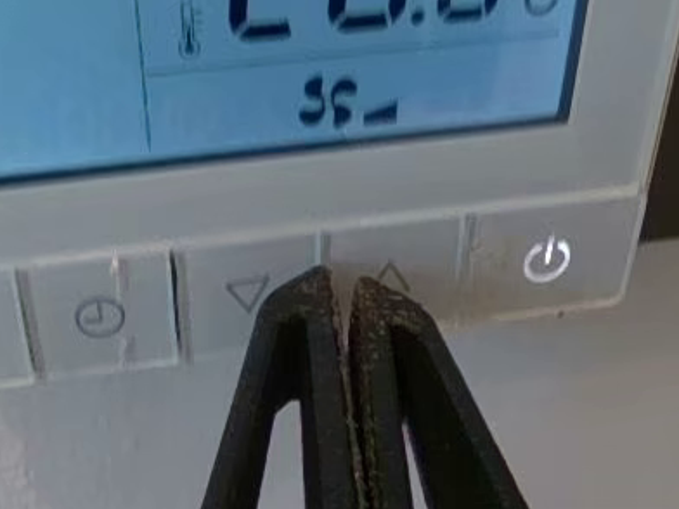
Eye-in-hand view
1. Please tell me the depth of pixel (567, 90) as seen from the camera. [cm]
About 11.9 cm.
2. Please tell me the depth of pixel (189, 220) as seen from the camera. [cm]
About 11.7 cm.
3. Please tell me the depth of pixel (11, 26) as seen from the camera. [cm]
About 10.1 cm.
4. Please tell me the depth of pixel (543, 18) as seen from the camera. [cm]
About 11.4 cm.
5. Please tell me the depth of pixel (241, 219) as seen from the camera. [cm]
About 11.8 cm.
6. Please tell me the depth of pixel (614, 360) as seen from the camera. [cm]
About 15.8 cm.
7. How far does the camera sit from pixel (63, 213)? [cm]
About 11.3 cm.
